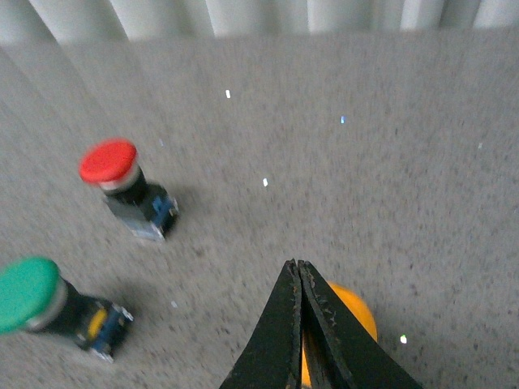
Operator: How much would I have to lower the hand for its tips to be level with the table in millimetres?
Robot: ~111 mm.
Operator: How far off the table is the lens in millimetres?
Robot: ~204 mm.
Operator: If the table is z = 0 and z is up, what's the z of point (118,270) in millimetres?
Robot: ~0 mm.
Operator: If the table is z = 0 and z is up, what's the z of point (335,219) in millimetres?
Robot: ~0 mm.
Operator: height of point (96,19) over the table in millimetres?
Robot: ~27 mm.
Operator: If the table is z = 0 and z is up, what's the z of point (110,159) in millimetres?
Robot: ~76 mm.
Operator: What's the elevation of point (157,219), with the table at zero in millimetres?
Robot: ~21 mm.
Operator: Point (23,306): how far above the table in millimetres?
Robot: ~77 mm.
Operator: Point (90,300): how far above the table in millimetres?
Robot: ~42 mm.
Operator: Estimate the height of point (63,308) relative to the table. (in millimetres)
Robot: ~60 mm.
